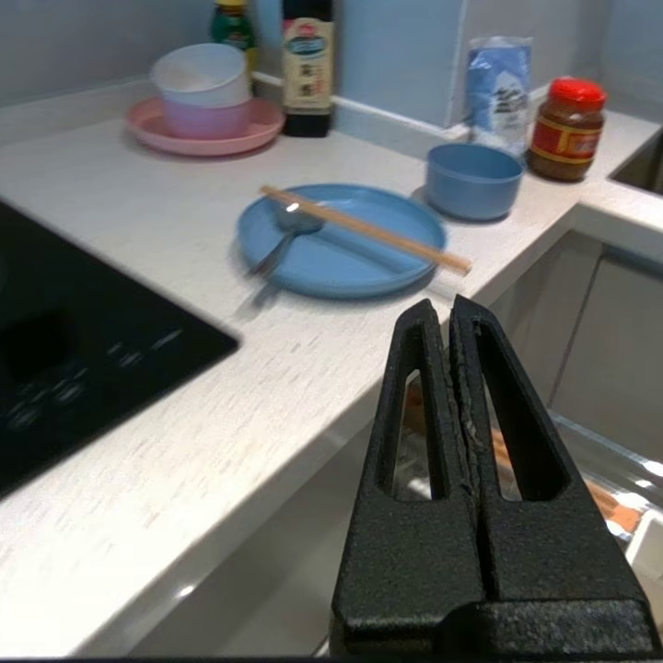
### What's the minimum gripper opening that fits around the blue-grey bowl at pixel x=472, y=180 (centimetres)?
The blue-grey bowl at pixel x=472, y=180: about 10.4cm.

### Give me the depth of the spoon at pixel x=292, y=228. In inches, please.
The camera is 23.6in from the spoon at pixel x=292, y=228.

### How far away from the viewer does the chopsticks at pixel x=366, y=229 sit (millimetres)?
Around 569mm.

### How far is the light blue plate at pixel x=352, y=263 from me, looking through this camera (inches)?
Looks like 22.6in.

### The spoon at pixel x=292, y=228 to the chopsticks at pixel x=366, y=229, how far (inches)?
Estimated: 3.2in.

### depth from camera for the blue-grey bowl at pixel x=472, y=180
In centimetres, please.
Maybe 63.8cm.

